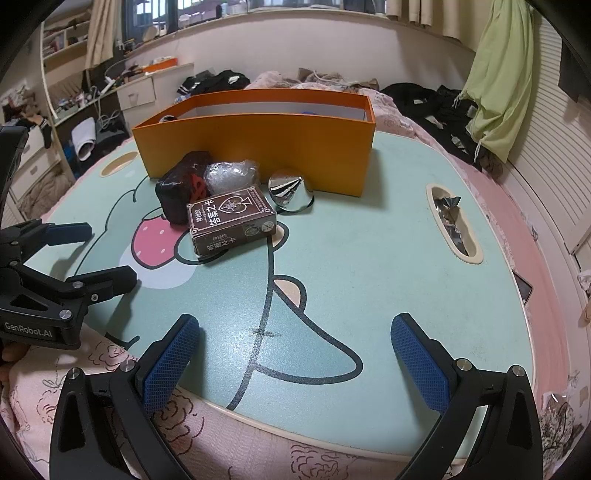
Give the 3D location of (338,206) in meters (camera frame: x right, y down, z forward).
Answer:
(0.040, -0.042, 0.184)

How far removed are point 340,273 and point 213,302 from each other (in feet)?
0.265

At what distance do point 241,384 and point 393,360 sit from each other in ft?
0.267

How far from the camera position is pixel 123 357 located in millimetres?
98

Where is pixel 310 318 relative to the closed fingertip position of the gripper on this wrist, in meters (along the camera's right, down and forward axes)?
(0.010, -0.002, -0.006)

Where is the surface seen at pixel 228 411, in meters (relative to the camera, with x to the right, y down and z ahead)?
(-0.030, 0.076, 0.089)

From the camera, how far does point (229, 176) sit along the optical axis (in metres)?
0.171

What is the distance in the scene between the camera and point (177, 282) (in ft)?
0.457

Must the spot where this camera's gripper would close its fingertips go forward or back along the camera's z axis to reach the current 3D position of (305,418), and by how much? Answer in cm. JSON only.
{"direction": "back", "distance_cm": 4.1}

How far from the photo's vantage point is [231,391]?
97 millimetres

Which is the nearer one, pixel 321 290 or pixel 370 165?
pixel 321 290

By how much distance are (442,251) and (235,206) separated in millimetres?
162

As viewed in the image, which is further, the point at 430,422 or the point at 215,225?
the point at 215,225

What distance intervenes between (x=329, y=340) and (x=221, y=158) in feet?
0.583

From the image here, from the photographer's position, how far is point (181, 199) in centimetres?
15.5

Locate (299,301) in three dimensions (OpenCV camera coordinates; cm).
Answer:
(0.5, 2.7, 13.0)

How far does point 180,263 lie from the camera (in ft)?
0.489

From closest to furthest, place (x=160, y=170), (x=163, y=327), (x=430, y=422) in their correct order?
(x=430, y=422) → (x=163, y=327) → (x=160, y=170)

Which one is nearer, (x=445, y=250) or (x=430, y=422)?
(x=430, y=422)

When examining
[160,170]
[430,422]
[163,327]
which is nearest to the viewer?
[430,422]

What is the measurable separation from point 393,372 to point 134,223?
24.0 centimetres

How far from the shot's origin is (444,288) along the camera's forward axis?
0.130 metres

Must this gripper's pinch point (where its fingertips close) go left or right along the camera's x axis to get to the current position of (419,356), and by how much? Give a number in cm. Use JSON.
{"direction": "right", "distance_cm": 5.3}

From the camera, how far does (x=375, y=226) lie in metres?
0.167

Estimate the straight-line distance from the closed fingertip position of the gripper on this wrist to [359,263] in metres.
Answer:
0.058

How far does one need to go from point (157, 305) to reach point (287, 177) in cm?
13.6

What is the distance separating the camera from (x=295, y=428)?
0.084 meters
